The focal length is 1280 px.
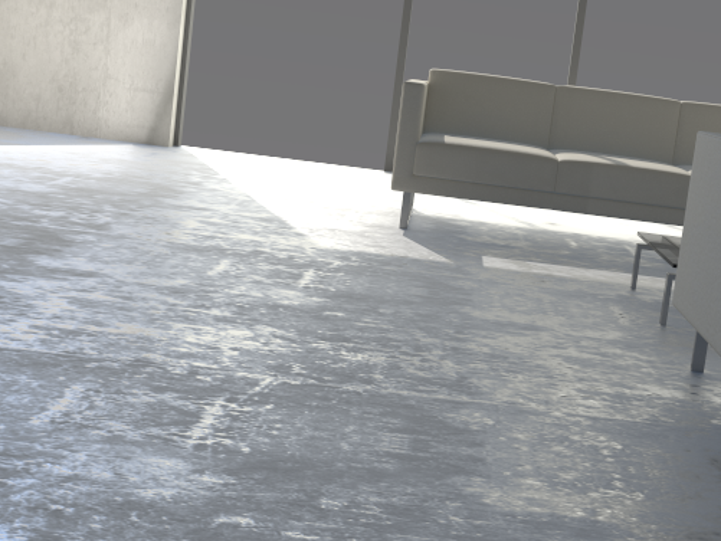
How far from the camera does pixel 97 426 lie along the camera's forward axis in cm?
221

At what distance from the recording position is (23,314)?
9.74 feet

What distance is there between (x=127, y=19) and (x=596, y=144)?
3.14 meters

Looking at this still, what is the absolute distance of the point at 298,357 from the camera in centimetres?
284

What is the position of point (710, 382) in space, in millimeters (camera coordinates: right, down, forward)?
(843, 271, 3023)

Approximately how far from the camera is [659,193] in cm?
505

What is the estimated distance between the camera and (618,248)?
5361 millimetres

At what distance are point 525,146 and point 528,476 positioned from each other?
3.33m

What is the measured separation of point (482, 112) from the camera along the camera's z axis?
565 centimetres

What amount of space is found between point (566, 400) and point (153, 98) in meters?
5.27

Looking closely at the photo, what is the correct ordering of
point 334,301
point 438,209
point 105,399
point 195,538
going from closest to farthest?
point 195,538 → point 105,399 → point 334,301 → point 438,209

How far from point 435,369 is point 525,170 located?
7.73 feet

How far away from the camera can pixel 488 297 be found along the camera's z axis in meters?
3.84

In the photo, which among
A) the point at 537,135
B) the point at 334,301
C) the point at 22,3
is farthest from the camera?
the point at 22,3

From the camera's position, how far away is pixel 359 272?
4020mm

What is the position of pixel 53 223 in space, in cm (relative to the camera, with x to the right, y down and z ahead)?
(-99, -15, 430)

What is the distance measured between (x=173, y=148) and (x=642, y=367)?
484cm

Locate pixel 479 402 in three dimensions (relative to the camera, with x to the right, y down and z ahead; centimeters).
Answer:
(25, 27, 262)

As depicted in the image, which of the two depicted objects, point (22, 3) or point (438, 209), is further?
point (22, 3)

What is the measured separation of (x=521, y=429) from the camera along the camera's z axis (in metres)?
2.45

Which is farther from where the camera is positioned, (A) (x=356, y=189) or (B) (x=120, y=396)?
(A) (x=356, y=189)

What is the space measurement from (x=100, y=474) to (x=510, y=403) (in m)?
0.96

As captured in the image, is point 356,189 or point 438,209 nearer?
point 438,209
